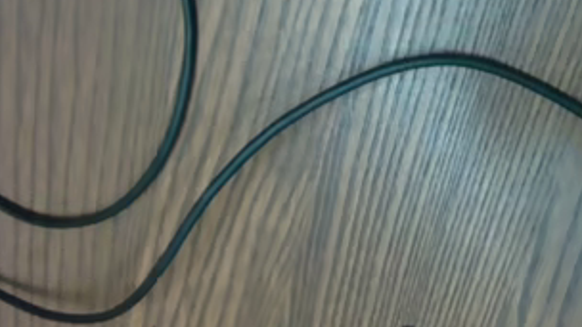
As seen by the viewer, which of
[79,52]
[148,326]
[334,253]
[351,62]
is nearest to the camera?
[351,62]

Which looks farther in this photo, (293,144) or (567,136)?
(293,144)

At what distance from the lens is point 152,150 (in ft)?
0.947

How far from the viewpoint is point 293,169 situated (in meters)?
0.265

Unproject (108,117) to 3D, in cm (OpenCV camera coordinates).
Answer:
(-7.8, -2.0, 29.2)

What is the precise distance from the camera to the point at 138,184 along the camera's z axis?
0.293 meters

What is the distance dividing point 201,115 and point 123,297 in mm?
105

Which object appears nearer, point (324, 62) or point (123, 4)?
point (324, 62)

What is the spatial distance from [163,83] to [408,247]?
0.125 meters

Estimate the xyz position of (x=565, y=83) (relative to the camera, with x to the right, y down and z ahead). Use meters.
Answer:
(0.100, -0.029, 0.213)

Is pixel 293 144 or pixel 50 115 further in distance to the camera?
pixel 50 115

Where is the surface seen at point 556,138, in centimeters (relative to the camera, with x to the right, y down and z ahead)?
(9.9, -0.9, 22.0)

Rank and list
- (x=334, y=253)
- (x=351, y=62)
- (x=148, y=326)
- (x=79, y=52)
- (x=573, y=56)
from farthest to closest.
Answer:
(x=148, y=326)
(x=79, y=52)
(x=334, y=253)
(x=351, y=62)
(x=573, y=56)

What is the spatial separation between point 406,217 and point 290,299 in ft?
0.226

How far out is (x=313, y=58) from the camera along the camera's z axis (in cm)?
24.8

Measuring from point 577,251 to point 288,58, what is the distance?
13.7 centimetres

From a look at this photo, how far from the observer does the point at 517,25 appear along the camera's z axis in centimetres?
21.4

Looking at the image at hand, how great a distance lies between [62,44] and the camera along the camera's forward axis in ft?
0.956

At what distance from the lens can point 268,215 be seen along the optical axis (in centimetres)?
27.5

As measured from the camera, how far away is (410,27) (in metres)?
0.230

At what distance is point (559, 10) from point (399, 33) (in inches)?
2.34

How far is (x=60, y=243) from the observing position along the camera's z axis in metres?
0.323

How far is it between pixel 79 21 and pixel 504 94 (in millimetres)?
182
